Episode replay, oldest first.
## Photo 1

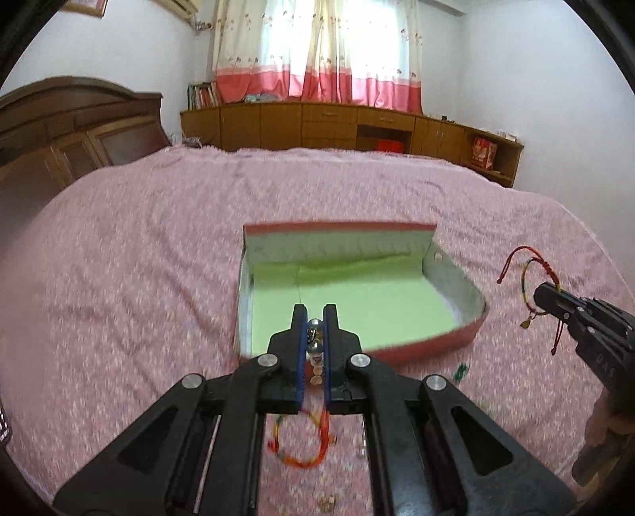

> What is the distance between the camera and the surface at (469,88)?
approx. 1918 millimetres
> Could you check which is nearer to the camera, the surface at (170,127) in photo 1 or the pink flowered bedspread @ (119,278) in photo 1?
the pink flowered bedspread @ (119,278) in photo 1
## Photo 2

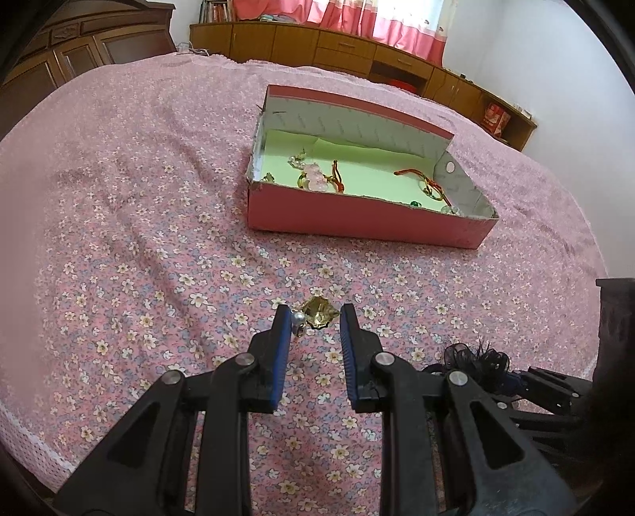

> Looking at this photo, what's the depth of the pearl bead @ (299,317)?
approx. 129 millimetres
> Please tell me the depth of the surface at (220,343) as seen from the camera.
approx. 141 millimetres
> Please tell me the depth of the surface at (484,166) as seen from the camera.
approx. 434 millimetres
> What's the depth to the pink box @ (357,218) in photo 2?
approx. 198 millimetres
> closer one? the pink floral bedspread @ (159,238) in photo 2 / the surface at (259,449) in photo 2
the surface at (259,449) in photo 2
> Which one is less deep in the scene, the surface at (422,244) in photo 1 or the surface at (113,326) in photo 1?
the surface at (113,326) in photo 1
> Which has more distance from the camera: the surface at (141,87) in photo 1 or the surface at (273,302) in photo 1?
the surface at (141,87) in photo 1
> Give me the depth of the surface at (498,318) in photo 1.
approx. 270 millimetres
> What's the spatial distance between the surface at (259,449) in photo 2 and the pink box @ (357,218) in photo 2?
approx. 183 millimetres
